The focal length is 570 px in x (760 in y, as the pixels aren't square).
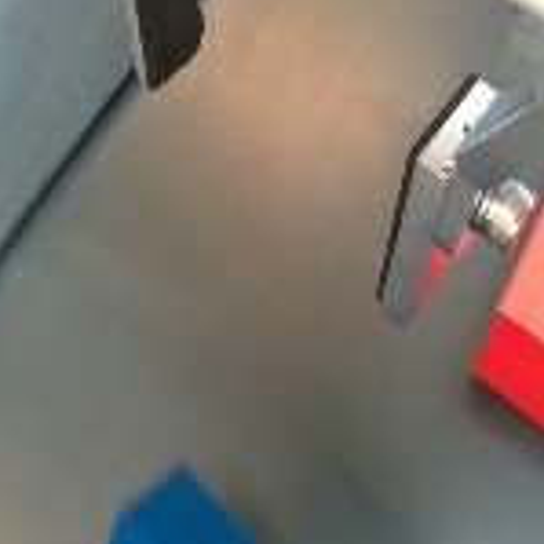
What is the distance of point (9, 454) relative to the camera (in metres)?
0.258

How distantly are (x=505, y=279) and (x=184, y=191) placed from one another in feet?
0.524

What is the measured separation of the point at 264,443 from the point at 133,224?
0.365 ft

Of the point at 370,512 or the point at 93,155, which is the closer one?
the point at 370,512

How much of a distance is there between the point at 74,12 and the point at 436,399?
23.9cm

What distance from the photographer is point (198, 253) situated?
11.19 inches

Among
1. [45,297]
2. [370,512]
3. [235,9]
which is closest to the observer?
[370,512]

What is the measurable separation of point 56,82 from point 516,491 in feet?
0.877

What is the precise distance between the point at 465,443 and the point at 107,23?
24.6 centimetres

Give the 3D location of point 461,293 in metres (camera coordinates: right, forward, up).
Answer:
(0.086, 0.264, -0.008)

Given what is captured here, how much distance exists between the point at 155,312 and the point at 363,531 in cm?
12.2

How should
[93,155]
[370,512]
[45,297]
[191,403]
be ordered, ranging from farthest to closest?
[93,155]
[45,297]
[191,403]
[370,512]

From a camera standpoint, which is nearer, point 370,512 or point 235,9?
point 370,512

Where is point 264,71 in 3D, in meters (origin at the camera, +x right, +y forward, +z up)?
(-0.004, 0.319, 0.084)

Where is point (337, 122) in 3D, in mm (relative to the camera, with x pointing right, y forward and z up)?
(34, 303, 59)

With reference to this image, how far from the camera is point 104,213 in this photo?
11.74 inches

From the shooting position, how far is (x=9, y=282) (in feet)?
0.951

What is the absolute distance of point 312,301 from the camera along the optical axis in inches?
10.63

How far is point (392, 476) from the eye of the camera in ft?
0.785

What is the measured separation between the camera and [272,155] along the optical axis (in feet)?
0.985

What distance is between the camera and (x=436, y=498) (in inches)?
9.24

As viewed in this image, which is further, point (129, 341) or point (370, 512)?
point (129, 341)

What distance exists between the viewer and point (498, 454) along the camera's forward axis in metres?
0.238
